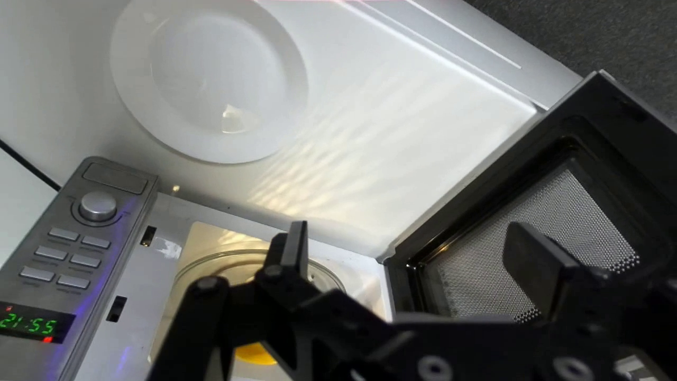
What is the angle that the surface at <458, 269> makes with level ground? 78°
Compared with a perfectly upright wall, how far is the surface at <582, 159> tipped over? 9°
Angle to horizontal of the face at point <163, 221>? 89°
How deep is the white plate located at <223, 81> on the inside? 13 mm
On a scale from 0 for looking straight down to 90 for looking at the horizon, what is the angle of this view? 43°
